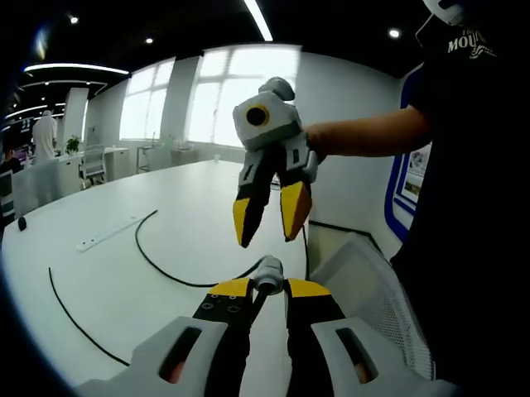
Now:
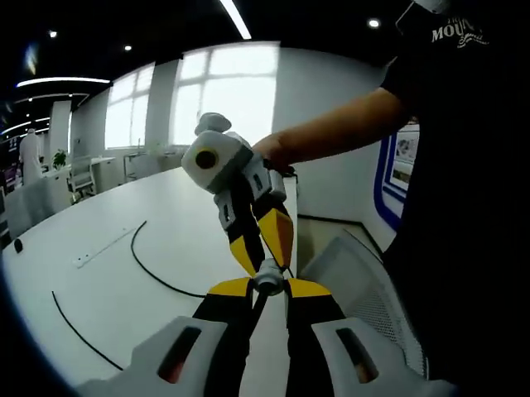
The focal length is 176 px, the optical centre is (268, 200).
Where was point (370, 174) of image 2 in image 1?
[382, 185]
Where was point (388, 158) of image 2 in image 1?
[401, 170]
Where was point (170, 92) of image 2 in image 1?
[188, 88]
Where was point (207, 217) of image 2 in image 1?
[217, 213]
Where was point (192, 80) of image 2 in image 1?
[211, 78]
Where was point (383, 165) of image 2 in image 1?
[395, 177]
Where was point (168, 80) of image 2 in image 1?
[187, 76]
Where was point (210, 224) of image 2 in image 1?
[220, 220]
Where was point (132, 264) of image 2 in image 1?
[135, 253]
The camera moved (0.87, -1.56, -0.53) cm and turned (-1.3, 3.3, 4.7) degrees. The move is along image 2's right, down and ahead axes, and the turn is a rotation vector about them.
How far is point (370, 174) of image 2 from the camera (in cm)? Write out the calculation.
Same point in image 1: (382, 185)
Lens distortion: too large to triangulate
Depth: about 230.3 cm
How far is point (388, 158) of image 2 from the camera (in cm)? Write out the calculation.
Same point in image 1: (401, 170)
Lens distortion: too large to triangulate
Depth: about 177.7 cm
